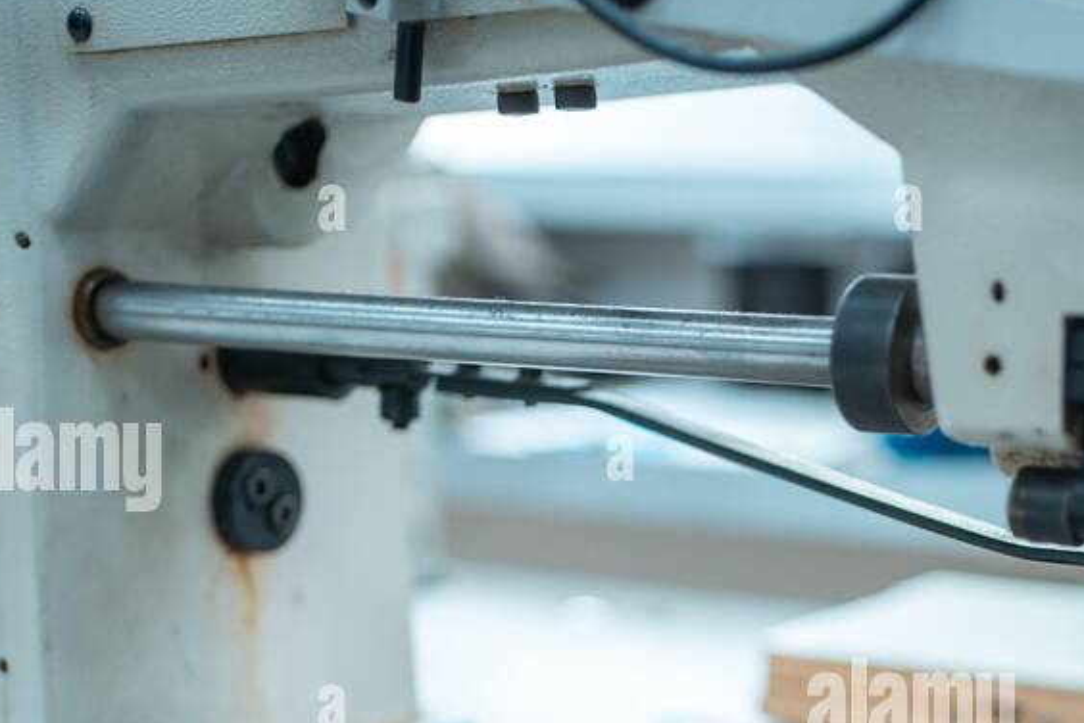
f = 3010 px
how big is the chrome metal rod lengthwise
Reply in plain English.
I make the chrome metal rod about 21 centimeters.
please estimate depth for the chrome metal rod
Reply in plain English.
That's 86 centimeters.
